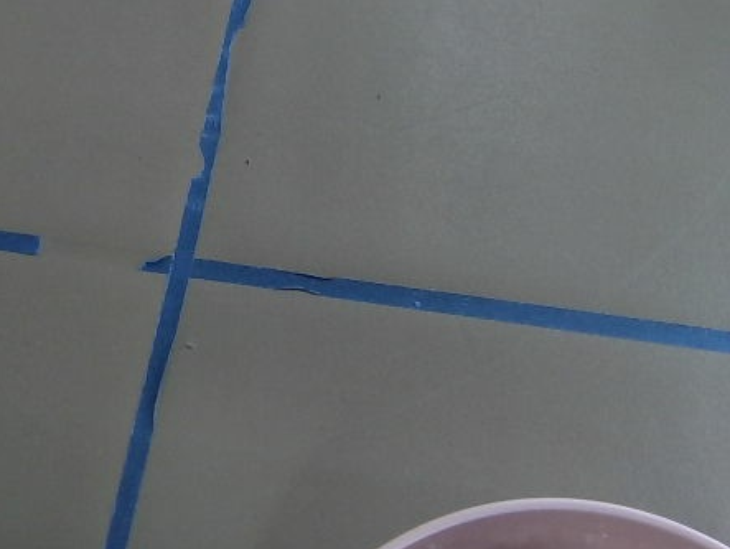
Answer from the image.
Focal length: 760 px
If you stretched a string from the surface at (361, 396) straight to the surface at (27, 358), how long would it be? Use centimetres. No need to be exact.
16 cm.
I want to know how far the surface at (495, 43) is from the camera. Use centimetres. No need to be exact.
39 cm.
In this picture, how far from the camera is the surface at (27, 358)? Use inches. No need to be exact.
14 in.
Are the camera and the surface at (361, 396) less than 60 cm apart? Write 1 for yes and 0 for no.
1
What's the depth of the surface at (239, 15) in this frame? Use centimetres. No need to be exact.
39 cm.
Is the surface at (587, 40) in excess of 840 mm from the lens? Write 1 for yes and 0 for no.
0
